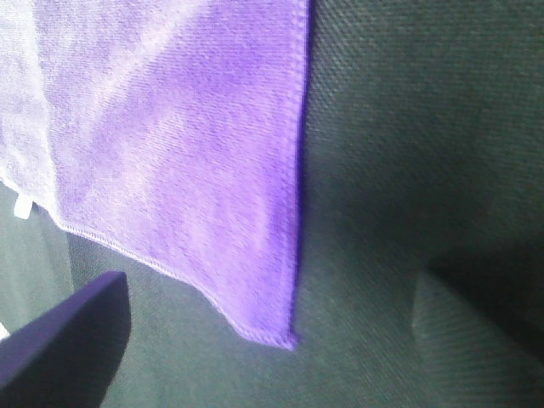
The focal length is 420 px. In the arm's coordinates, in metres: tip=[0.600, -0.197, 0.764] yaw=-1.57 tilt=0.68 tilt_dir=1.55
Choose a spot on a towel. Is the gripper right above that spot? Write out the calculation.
Towel: pixel (150, 112)
Where the gripper would land: (311, 271)
Error right in the image ≈ -0.077 m
Error up in the image ≈ 0.040 m
Image right, in the arm's axes = (cos(yaw), sin(yaw)) = (cos(-1.57), sin(-1.57)) = (0.001, -1.000)
Image up, in the arm's axes = (-sin(yaw), cos(yaw)) = (1.000, 0.001)
Move = error right × image right + error up × image up = -0.077 × (0.001, -1.000) + 0.040 × (1.000, 0.001) = (0.040, 0.077) m
Target = tip + move = (0.600, -0.197) + (0.040, 0.077) = (0.640, -0.120) m
Distance to move = √(0.040² + 0.077²) = 0.087 m
Lined up (within 0.02 m)? 0.087 ≥ 0.02, so no
